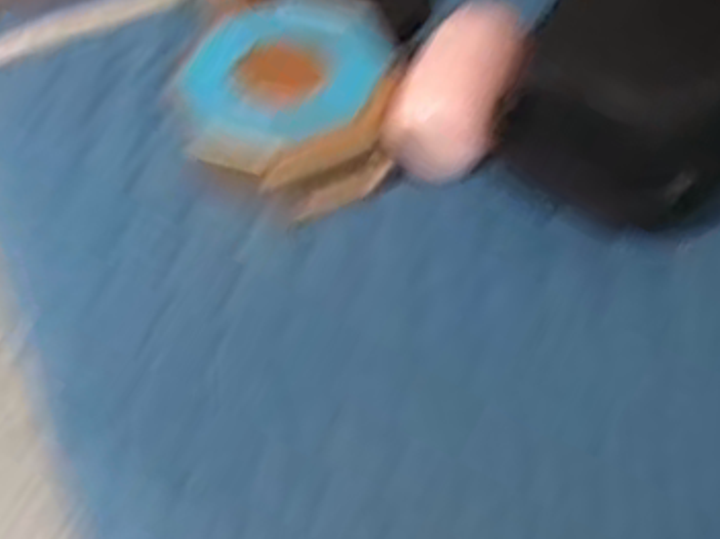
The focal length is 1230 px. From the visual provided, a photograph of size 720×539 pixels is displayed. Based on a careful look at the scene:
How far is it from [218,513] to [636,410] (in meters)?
0.22

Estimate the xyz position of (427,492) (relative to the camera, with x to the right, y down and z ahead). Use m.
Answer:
(0.037, 0.118, 0.657)

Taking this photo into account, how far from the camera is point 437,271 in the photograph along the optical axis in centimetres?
72.7

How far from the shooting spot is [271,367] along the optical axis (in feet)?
2.34

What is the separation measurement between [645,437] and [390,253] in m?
0.19

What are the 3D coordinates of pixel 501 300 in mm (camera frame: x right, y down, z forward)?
(81, 18, 705)

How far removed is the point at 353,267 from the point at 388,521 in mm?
159

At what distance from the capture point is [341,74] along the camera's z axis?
770 millimetres

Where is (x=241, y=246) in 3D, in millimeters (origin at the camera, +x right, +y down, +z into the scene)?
(-65, -13, 757)

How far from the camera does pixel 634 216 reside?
28.16 inches

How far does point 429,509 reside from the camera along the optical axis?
2.137 ft

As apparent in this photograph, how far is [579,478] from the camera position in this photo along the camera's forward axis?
0.64 metres

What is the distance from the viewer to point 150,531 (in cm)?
65.8

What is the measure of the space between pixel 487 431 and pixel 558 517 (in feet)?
0.22

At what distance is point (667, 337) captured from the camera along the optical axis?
66.4 cm

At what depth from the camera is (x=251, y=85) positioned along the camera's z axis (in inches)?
29.99
